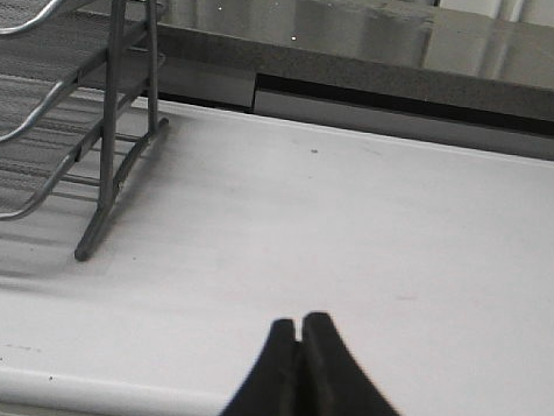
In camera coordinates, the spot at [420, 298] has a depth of 447 millimetres.
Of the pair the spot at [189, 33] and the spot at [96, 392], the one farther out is the spot at [189, 33].
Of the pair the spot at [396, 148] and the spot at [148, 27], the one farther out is the spot at [396, 148].
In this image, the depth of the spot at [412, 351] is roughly 393 millimetres.
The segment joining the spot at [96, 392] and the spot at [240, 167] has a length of 327 millimetres.
